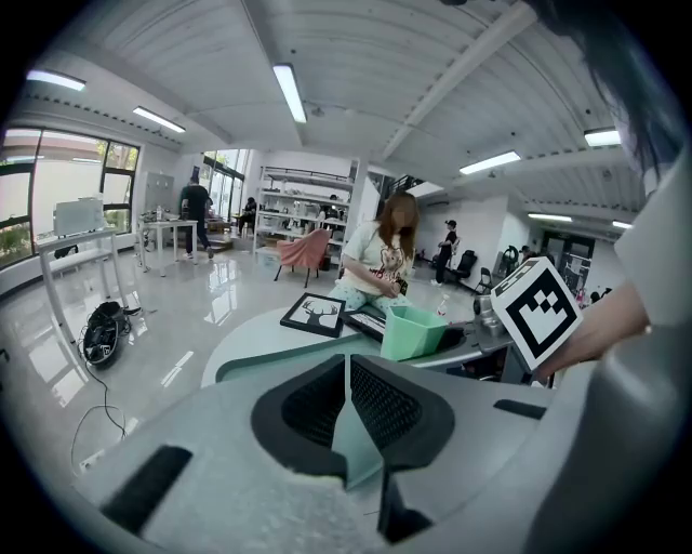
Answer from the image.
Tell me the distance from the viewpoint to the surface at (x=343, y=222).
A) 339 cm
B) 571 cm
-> A
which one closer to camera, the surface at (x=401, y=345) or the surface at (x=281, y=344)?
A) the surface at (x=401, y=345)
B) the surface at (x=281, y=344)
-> A
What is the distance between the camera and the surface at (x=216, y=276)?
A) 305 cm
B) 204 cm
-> B
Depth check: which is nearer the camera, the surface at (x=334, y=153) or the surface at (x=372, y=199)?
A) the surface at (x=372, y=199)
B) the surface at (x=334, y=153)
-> B
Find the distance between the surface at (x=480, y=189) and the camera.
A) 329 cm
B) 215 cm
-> A
